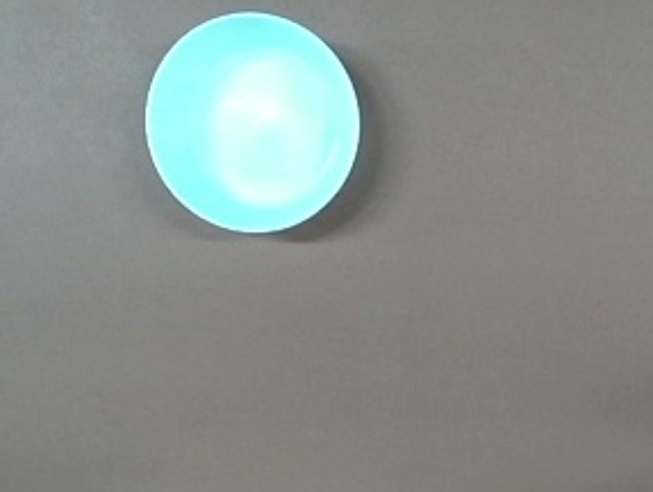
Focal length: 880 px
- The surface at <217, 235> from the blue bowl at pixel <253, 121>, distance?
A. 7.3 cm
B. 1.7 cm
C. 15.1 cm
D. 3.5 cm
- A. 7.3 cm
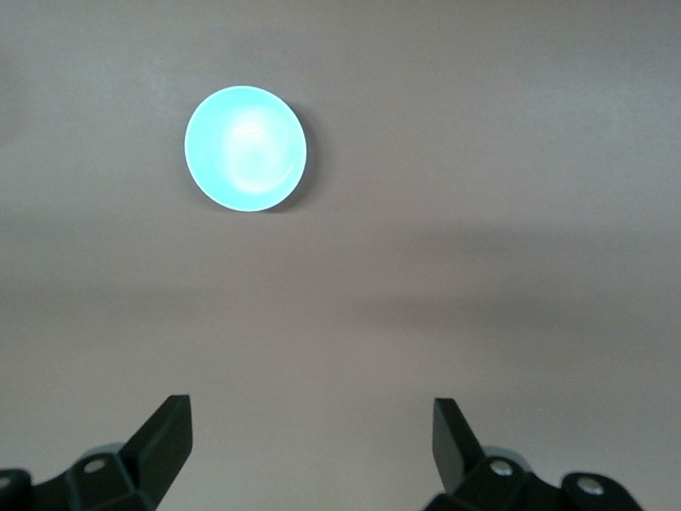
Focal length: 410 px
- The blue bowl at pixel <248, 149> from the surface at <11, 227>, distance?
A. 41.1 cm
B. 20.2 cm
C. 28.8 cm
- C. 28.8 cm
